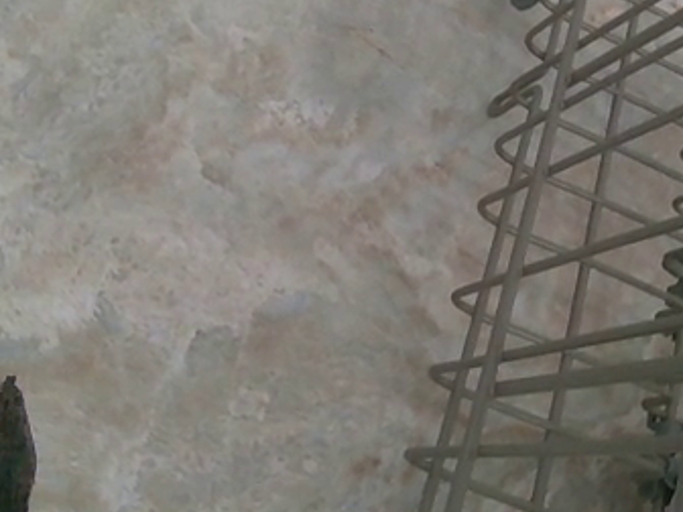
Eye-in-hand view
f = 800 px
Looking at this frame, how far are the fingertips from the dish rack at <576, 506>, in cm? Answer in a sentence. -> From the fingertips, the distance to the dish rack at <576, 506> comes to 27 cm.
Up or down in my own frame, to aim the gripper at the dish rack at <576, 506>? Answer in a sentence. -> In the gripper frame, the vertical direction toward the dish rack at <576, 506> is down.
